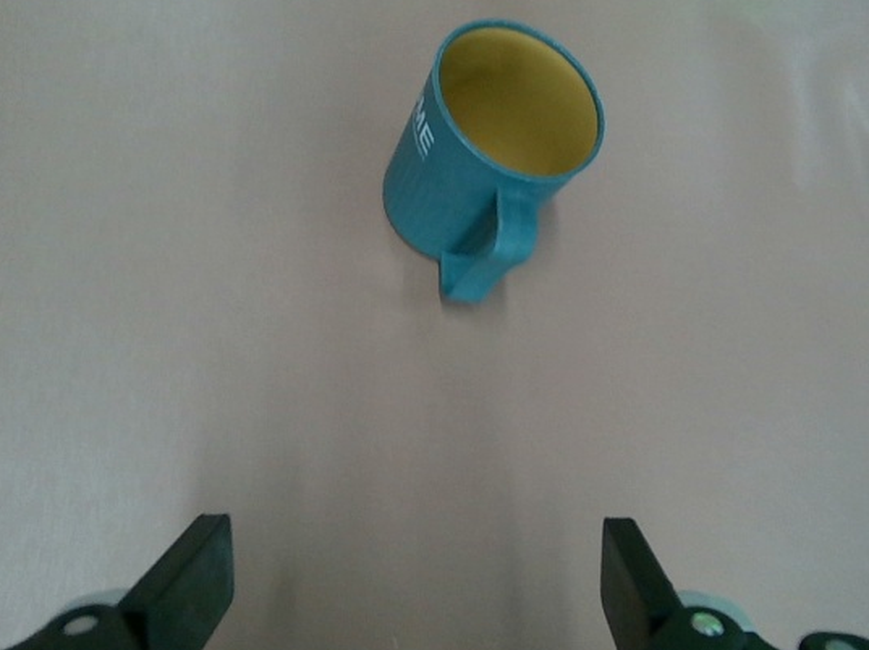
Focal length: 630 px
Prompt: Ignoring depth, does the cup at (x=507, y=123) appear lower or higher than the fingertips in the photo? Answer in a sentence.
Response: The cup at (x=507, y=123) is higher in the photo.

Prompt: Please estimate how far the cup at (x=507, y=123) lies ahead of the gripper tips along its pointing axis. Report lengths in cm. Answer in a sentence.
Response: The gripper's remaining advance to be level with the cup at (x=507, y=123) is 16.3 cm.

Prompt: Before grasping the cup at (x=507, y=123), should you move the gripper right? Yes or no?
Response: yes

